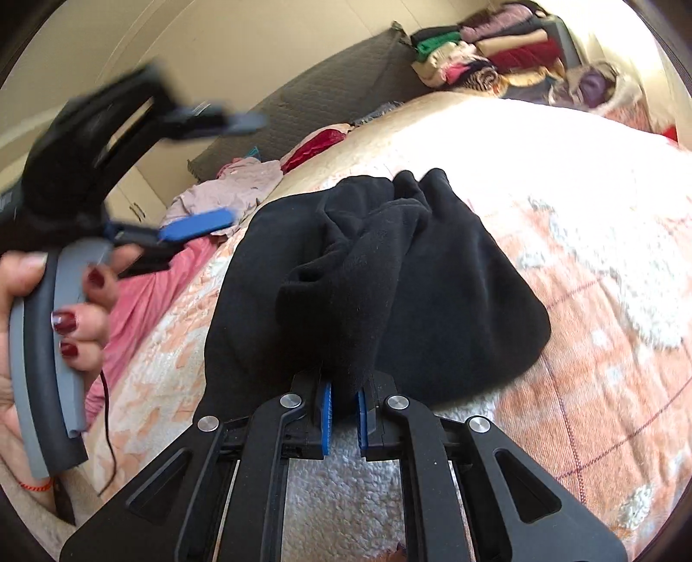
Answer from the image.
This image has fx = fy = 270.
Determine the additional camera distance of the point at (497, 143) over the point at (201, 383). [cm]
4.6
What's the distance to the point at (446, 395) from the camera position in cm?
10.9
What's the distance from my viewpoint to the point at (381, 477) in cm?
10.1
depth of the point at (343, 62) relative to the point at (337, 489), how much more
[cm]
132.3
